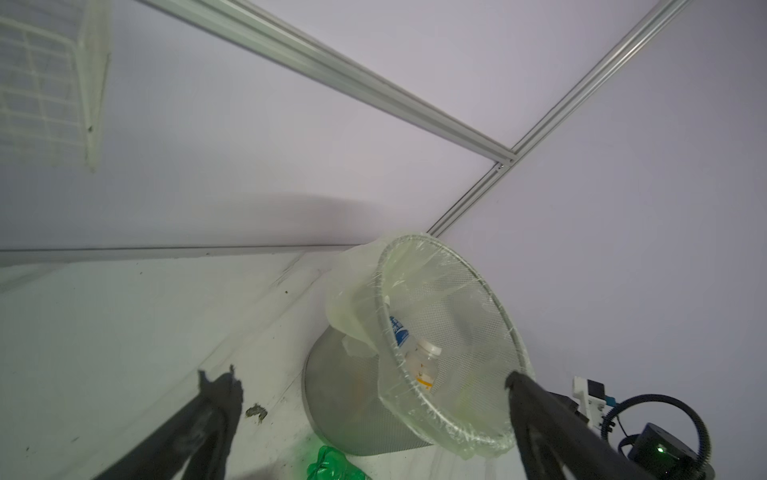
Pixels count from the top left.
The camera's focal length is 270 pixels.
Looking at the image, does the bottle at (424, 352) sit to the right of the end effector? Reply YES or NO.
YES
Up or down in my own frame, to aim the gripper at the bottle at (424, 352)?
down
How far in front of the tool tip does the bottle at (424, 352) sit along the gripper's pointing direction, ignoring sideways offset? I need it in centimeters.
27.5 cm
